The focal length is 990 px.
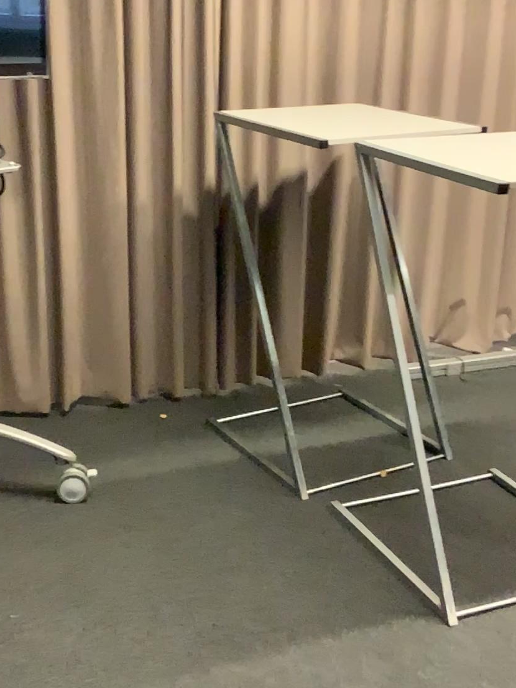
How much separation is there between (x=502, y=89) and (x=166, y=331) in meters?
1.61

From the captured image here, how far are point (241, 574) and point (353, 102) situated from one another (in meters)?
1.74

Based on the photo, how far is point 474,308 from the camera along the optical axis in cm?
420

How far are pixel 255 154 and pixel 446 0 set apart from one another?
92 centimetres

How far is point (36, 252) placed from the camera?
3319 mm

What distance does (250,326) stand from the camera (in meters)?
3.75

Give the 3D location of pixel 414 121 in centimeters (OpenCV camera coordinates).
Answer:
(42, -60, 266)

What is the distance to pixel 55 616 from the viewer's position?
2452 mm

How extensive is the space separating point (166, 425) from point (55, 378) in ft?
1.41

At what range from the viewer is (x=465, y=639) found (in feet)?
7.98

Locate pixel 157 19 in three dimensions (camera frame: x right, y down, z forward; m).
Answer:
(-0.33, -1.07, 3.20)

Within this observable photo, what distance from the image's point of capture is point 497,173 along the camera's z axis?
91.8 inches

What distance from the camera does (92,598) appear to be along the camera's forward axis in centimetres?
253

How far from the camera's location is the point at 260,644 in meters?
2.38

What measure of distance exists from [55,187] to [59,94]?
31 centimetres

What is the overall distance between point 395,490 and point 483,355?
136 centimetres

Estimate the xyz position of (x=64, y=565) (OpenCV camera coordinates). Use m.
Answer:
(-0.52, 0.59, 2.66)

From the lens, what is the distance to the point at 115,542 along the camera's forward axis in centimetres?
278
